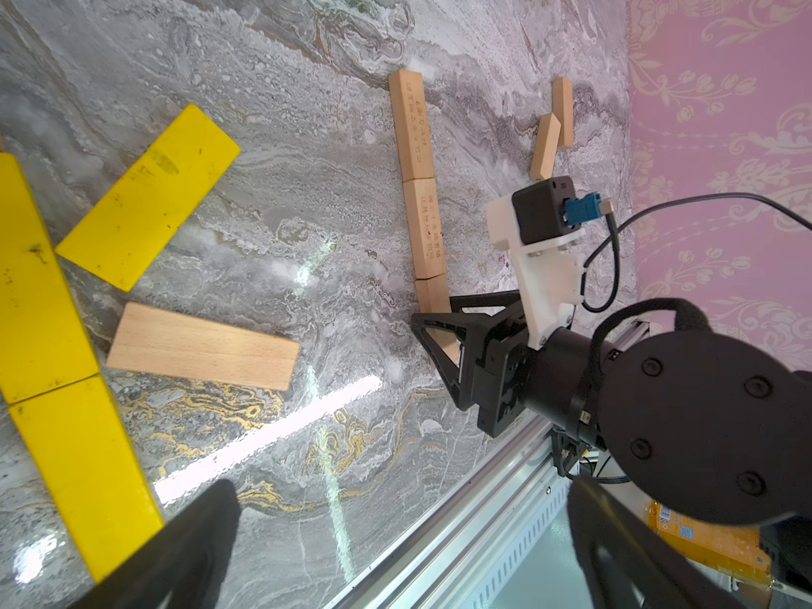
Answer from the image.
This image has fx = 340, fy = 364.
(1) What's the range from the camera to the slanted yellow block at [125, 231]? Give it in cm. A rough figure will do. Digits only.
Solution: 16
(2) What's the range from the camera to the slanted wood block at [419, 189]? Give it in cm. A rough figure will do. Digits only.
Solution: 27
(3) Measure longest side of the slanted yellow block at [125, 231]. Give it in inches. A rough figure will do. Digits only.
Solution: 3
